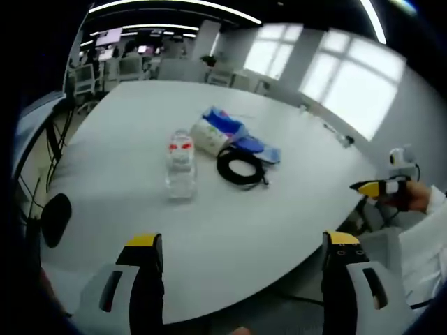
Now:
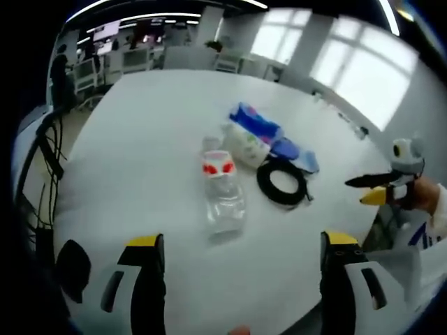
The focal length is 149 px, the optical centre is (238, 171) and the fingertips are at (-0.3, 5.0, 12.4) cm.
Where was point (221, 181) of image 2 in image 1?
[178, 155]
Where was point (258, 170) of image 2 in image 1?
[219, 158]
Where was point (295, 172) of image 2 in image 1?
[255, 161]
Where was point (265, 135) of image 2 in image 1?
[230, 131]
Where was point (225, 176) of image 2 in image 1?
[182, 152]
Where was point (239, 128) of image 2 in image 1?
[204, 123]
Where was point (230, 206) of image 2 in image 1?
[184, 177]
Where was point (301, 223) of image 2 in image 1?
[253, 201]
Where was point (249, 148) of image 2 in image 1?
[210, 137]
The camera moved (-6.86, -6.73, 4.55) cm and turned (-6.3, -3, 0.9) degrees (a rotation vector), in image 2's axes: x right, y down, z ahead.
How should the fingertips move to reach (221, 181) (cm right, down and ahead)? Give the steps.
In image 1: (178, 155)
Lens distortion: small
Without the rotation = (178, 155) rotated by (6.3, 3, -0.9) degrees = (186, 140)
Disparity in y = 140 - 181 = -41 px
Pixels from centre = 140 - 171 = -31 px
Depth = (focal length × move down - pixels from centre × move ahead) / disparity = (149 × (-6.73) - (-31) × 4.55) / (-41) = (-1002.77 - (-141.05)) / (-41) = -861.72 / (-41) = 21.0 cm
Right of the camera = (x - centre x) × depth / focal length = (221 - 238) × 21.0 / 149 = -2.4 cm
Down from the camera = (y - centre y) × depth / focal length = (181 - 171) × 21.0 / 149 = 1.4 cm
Offset = (right, down, depth) - fingertips = (-2.4, 1.4, 21.0) - (-0.3, 5.0, 12.4) = (-2.1, -3.6, 8.6) cm
Between the fingers? no
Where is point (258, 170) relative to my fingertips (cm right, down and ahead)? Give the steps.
In image 1: (219, 158)
Lens distortion: small
Without the rotation = (219, 158) rotated by (6.3, 3, -0.9) degrees = (226, 142)
Disparity in x = 226 - 258 = -32 px
Pixels from centre = 226 - 238 = -12 px
Depth = (focal length × move right - pixels from centre × move ahead) / disparity = (149 × (-6.86) - (-12) × 4.55) / (-32) = (-1022.14 - (-54.6)) / (-32) = -967.54 / (-32) = 30.2 cm
Right of the camera = (x - centre x) × depth / focal length = (258 - 238) × 30.2 / 149 = 4.1 cm
Down from the camera = (y - centre y) × depth / focal length = (170 - 171) × 30.2 / 149 = -0.2 cm
Offset = (right, down, depth) - fingertips = (4.1, -0.2, 30.2) - (-0.3, 5.0, 12.4) = (4.4, -5.2, 17.8) cm
Between the fingers? no
